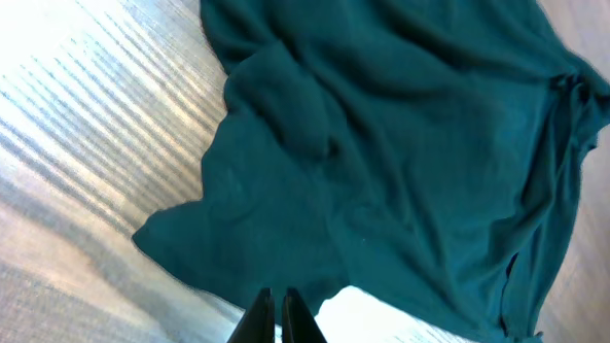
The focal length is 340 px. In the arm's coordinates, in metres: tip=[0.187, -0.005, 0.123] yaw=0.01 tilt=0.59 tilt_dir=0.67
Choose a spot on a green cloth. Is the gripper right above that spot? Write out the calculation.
Green cloth: at (419, 108)
Going straight down, the gripper lands at: (181, 216)
Gap right in the picture ≈ 0.218 m
Gap up in the picture ≈ 0.083 m
Picture right, in the arm's axes = (cos(yaw), sin(yaw)) = (cos(0.01), sin(0.01)) = (1.000, 0.010)
Picture up, in the arm's axes = (-sin(yaw), cos(yaw)) = (-0.010, 1.000)
Move = gap right × picture right + gap up × picture up = 0.218 × (1.000, 0.010) + 0.083 × (-0.010, 1.000) = (0.217, 0.085) m
Goal = tip + move = (0.187, -0.005) + (0.217, 0.085) = (0.404, 0.080) m
Distance to move = √(0.217² + 0.085²) = 0.233 m
Lined up (within 0.02 m)? 0.233 ≥ 0.02, so no
